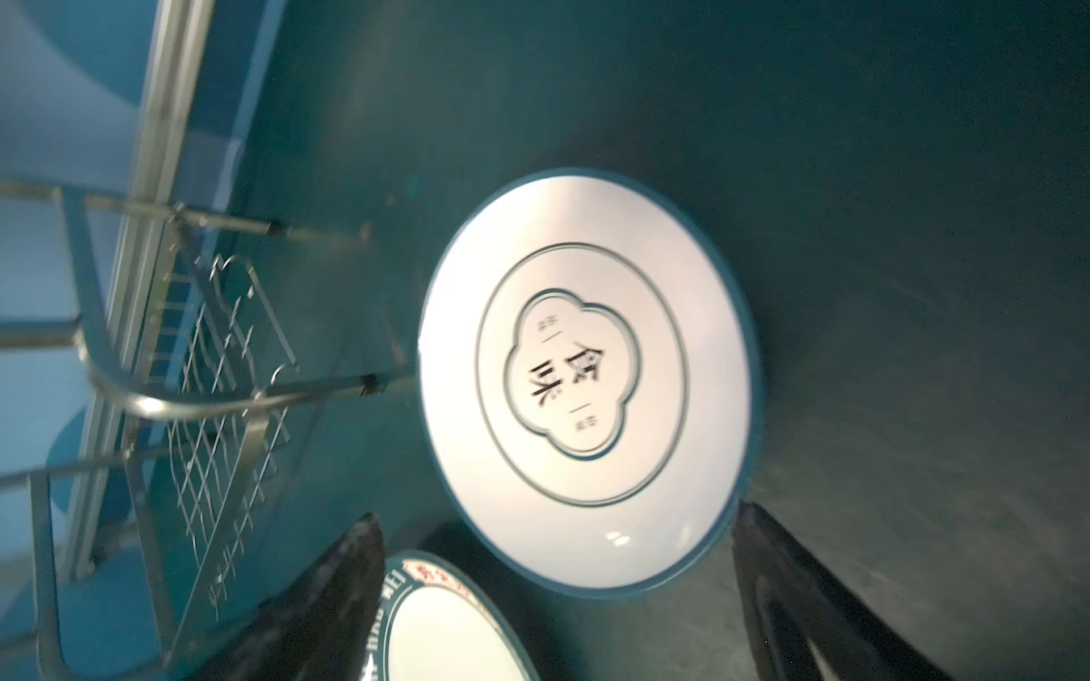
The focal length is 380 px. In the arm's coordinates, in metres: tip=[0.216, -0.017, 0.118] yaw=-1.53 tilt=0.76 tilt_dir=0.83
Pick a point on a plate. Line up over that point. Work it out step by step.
Plate: pixel (588, 344)
Where the gripper would land: (665, 434)
Error right in the image ~ -0.041 m
Error up in the image ~ 0.039 m
Image right, in the arm's axes = (cos(yaw), sin(yaw)) = (cos(-1.53), sin(-1.53)) = (0.041, -0.999)
Image up, in the arm's axes = (-sin(yaw), cos(yaw)) = (0.999, 0.041)
Move = error right * image right + error up * image up = -0.041 * (0.041, -0.999) + 0.039 * (0.999, 0.041) = (0.037, 0.043) m
New position = tip + move = (0.216, -0.017) + (0.037, 0.043) = (0.253, 0.026) m
Distance to move = sqrt(0.037**2 + 0.043**2) = 0.057 m
Lined up to begin with (within 0.02 m)? 0.057 >= 0.02, so no
